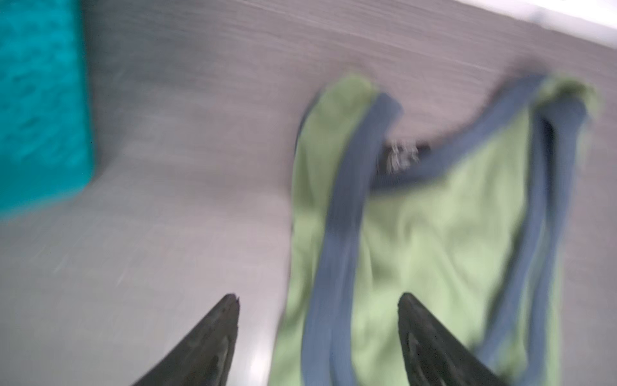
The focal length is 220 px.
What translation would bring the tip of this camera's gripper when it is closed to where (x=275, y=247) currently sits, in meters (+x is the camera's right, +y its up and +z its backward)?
(-0.025, 0.012, -0.055)

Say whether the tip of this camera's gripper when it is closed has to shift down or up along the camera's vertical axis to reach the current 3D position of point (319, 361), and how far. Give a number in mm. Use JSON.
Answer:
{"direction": "down", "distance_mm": 62}

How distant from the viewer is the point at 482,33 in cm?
16.4

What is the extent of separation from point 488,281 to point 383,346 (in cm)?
9.0

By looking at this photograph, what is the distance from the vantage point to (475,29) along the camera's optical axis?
6.43 inches

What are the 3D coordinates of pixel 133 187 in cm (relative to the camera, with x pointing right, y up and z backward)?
(-11.9, -0.1, -14.3)

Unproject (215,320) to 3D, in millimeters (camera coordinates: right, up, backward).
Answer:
(-34, -44, -76)

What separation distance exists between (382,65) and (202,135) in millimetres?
136

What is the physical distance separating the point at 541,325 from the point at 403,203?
0.139m

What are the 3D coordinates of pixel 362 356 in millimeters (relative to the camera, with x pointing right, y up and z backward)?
(35, -113, -153)

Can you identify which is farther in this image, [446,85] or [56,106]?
[446,85]

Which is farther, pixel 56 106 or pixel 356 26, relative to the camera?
pixel 356 26

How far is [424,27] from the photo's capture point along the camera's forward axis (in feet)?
0.526

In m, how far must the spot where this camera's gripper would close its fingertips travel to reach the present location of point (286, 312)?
0.066

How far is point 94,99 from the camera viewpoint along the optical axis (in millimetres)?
140

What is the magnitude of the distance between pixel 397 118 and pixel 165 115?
0.161 m

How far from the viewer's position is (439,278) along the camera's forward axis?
15.7 centimetres

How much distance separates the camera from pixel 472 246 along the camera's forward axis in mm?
158

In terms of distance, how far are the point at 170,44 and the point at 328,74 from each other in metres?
0.109

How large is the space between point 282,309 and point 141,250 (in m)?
0.101

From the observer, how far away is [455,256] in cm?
15.8

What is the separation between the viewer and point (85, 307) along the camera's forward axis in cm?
14.1

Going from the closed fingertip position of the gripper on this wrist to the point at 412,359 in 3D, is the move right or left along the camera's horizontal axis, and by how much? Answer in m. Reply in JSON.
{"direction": "right", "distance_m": 0.039}

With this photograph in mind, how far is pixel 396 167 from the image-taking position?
0.155 m
